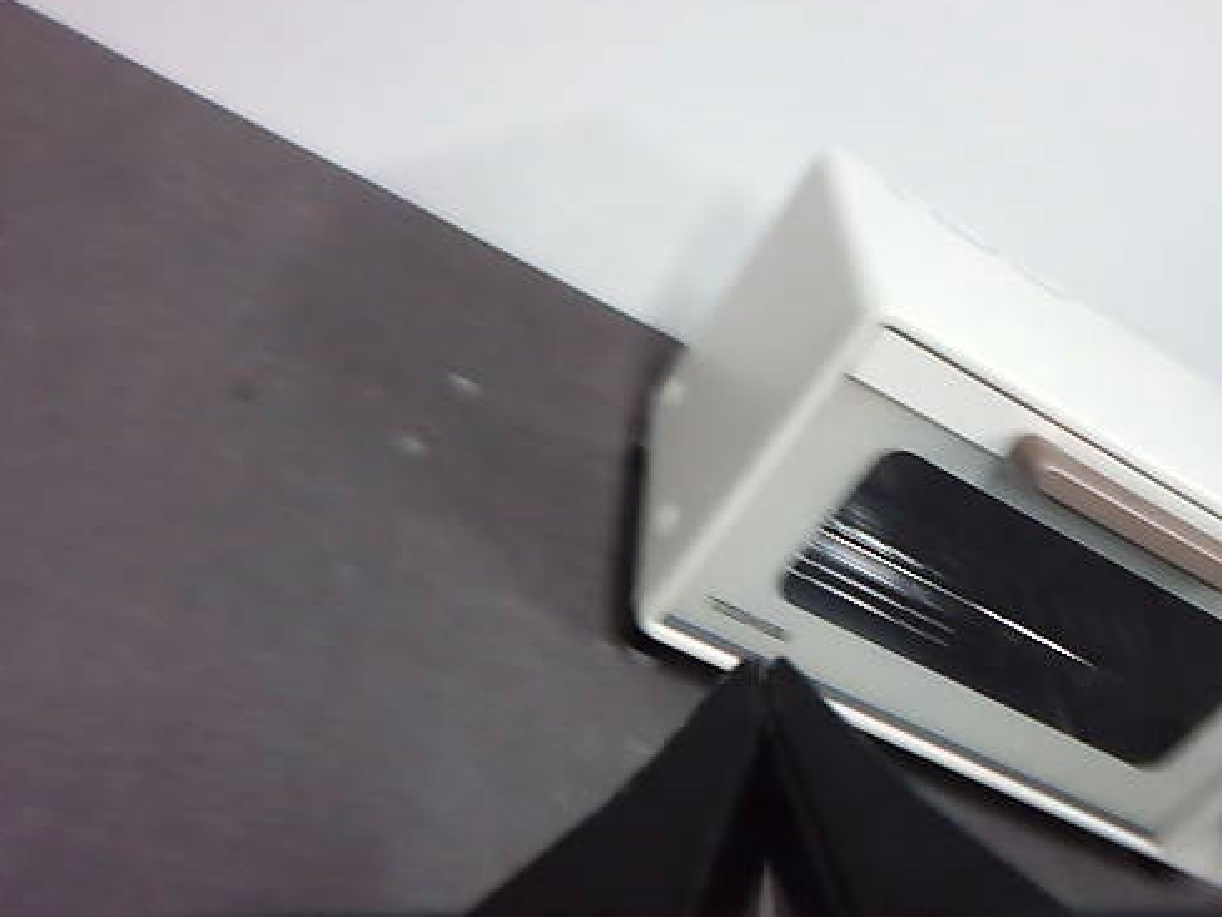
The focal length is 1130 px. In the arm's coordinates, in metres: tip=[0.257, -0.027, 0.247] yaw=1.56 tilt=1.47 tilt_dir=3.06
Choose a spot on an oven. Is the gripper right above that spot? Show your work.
Oven: pixel (1045, 569)
Spot straight below the gripper: below the picture
Offset right in the picture ≈ 0.197 m
Offset up in the picture ≈ 0.308 m
Picture right, in the arm's axes = (cos(yaw), sin(yaw)) = (cos(1.56), sin(1.56)) = (0.011, 1.000)
Picture up, in the arm's axes = (-sin(yaw), cos(yaw)) = (-1.000, 0.011)
Move = offset right * picture right + offset up * picture up = 0.197 * (0.011, 1.000) + 0.308 * (-1.000, 0.011) = (-0.306, 0.200) m
New position = tip + move = (0.257, -0.027) + (-0.306, 0.200) = (-0.049, 0.173) m
Distance to move = sqrt((-0.306)^2 + 0.200^2) = 0.366 m
Lined up (within 0.02 m)? 0.366 >= 0.02, so no
